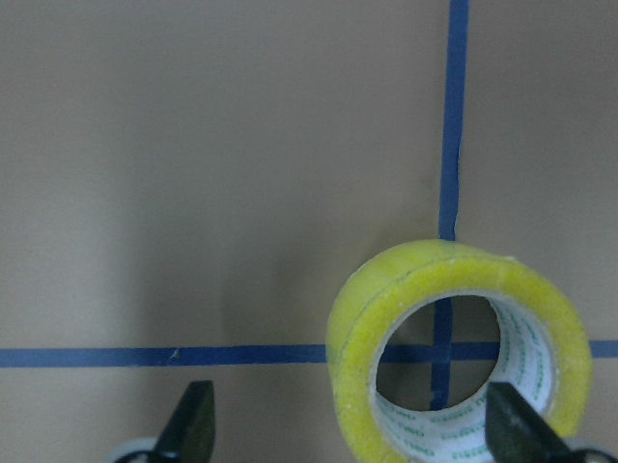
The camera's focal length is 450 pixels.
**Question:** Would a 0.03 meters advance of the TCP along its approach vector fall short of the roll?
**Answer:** Yes

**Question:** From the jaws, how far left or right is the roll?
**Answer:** Maybe 0.092 meters to the right.

